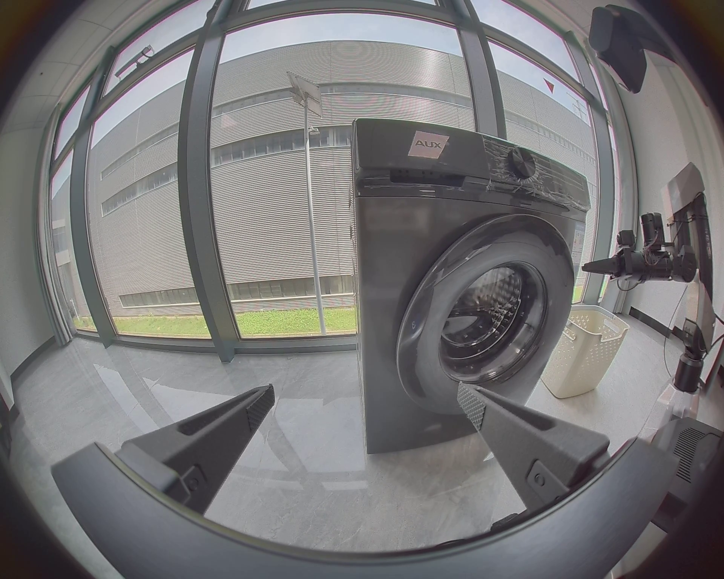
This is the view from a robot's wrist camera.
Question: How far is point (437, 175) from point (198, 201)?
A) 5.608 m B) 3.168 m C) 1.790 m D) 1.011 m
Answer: D)

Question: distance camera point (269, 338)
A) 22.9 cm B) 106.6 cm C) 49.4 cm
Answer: B)

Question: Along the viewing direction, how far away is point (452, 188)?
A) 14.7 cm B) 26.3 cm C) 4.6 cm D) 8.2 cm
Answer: B)

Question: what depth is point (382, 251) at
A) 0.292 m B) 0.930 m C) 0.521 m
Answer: A)

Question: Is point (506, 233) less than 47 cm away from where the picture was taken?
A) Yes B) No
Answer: A)

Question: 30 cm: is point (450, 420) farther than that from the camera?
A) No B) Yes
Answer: B)

